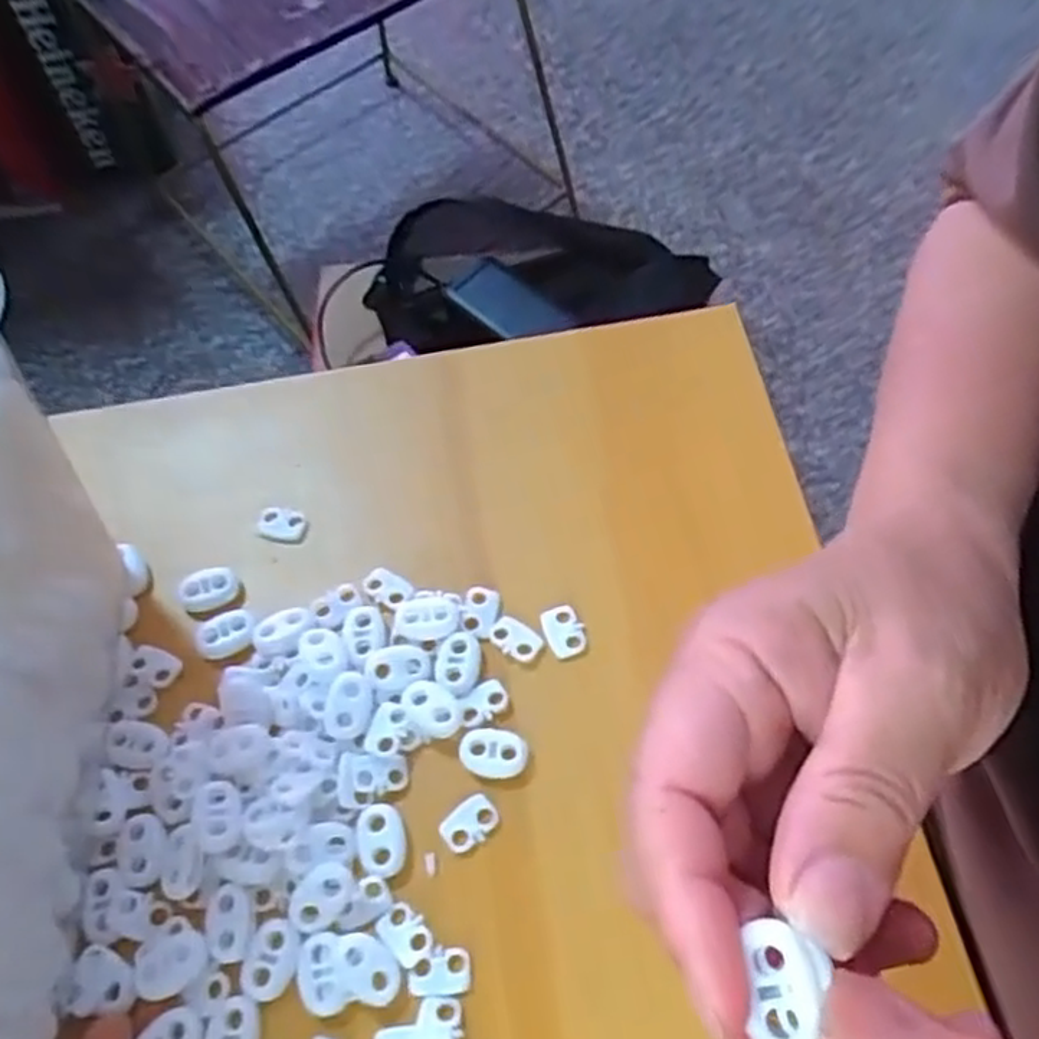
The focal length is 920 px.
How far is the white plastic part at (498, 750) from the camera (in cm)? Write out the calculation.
Endpoints: (458, 754), (529, 754)
True size ~ 2.3 cm
Apparent size = 529 - 458 = 71 px
Depth = focal length * true size / apparent size = 920 * 2.3 / 71 = 29.8 cm
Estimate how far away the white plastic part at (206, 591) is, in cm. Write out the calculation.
Endpoints: (180, 604), (237, 577)
True size ~ 2.3 cm
Apparent size = sqrt((237 - 180)**2 + (604 - 577)**2) = 63 px
Depth = focal length * true size / apparent size = 920 * 2.3 / 63 = 33.6 cm
